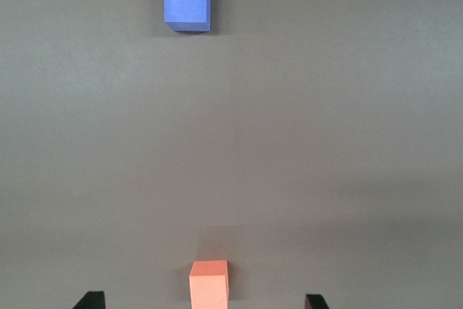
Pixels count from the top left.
Q1. Should a hand pushing the purple block at x=186, y=3 toward the gripper rest on its left side, camera's view?
A1. yes

Q2. Is the gripper's right side, from the camera's view, the side facing the purple block at x=186, y=3?
A2. no

Q3. Sorting by position in the frame with the lowest in the image listed first, which of the purple block at x=186, y=3 or the orange block at x=209, y=285 comes first?
A3. the orange block

